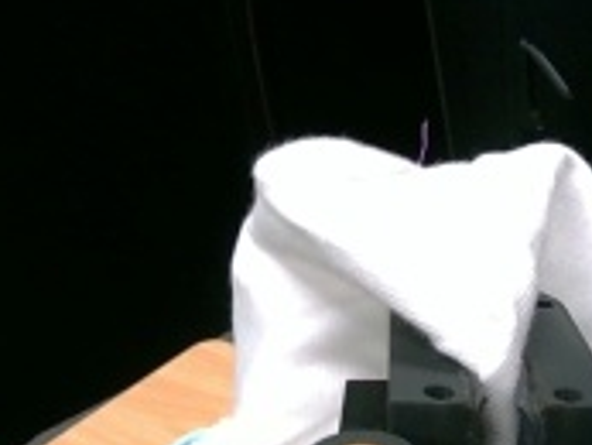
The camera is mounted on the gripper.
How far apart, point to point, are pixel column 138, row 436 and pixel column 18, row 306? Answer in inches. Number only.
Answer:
30.8
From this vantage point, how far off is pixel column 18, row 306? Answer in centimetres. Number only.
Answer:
138.8
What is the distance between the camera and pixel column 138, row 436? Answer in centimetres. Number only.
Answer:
68.5
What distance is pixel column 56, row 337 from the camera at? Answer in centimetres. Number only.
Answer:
145.0
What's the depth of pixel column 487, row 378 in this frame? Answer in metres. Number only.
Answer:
0.076
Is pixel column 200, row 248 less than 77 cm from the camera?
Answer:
no
